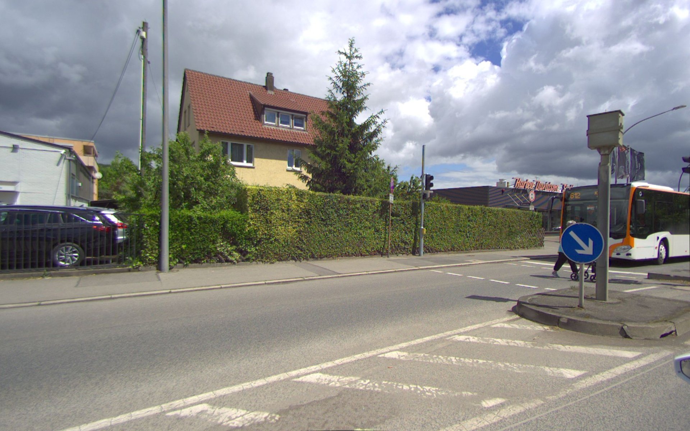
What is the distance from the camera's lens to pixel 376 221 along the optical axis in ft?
42.7

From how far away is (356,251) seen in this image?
41.2ft

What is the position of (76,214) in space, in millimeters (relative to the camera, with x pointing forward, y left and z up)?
(8153, 6244, 71)

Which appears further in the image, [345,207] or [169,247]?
[345,207]

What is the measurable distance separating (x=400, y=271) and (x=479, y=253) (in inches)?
239

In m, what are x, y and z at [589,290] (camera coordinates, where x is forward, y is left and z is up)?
(6.49, -4.43, -1.28)

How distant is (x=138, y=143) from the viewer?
9.96 metres

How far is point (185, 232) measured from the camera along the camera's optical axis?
30.5ft

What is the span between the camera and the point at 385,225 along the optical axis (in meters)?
13.3

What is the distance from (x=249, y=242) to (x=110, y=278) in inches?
140

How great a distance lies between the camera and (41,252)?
838cm

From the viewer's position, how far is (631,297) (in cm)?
599

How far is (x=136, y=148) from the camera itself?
9258mm

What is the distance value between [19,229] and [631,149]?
131 ft

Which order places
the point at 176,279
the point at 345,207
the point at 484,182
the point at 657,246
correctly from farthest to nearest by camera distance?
the point at 484,182, the point at 657,246, the point at 345,207, the point at 176,279

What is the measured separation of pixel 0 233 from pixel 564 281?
43.3ft

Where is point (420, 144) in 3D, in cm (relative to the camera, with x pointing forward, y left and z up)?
(1385, -286, 275)

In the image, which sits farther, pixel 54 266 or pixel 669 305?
pixel 54 266

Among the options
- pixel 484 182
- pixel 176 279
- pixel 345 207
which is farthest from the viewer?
pixel 484 182

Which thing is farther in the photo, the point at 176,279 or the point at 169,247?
the point at 169,247

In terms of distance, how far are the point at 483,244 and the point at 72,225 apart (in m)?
15.6

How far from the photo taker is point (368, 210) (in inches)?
504

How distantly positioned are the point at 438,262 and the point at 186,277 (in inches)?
304
